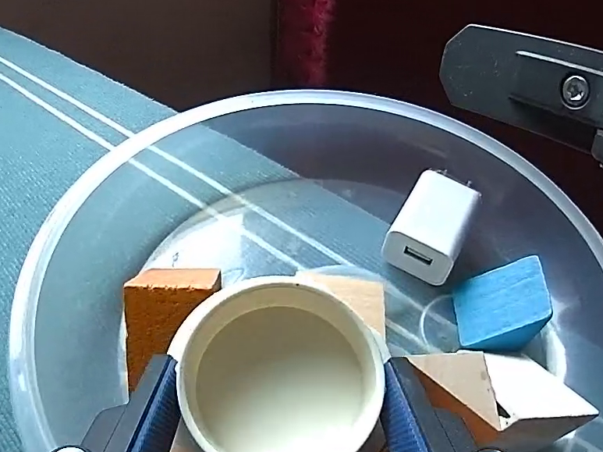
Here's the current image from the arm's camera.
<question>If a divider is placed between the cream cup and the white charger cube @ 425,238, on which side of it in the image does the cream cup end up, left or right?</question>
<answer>left</answer>
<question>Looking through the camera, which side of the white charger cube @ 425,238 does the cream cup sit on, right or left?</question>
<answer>left</answer>
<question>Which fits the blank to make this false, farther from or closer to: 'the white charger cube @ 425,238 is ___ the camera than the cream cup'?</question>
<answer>closer to</answer>
